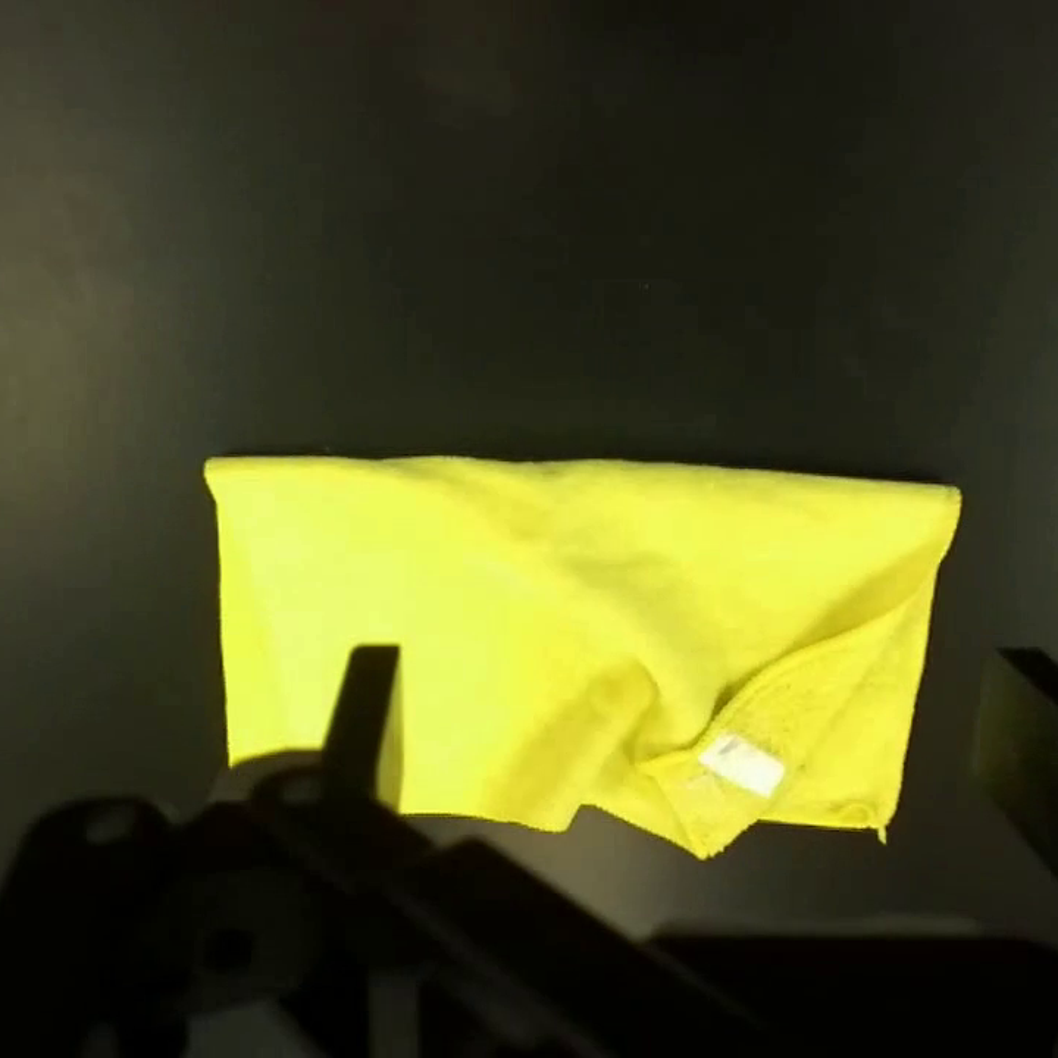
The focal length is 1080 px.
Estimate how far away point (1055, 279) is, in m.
0.407
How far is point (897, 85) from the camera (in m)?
0.395
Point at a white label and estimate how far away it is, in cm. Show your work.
Pixel: (745, 767)
Edge pixels: (707, 745), (780, 784)
Apparent size = √((780 - 707)² + (784 - 745)²) = 83 px
Physical size ≈ 3.7 cm
Depth = focal length · physical size / apparent size = 1080 · 3.7 / 83 = 48.1 cm
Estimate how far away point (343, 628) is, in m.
0.498
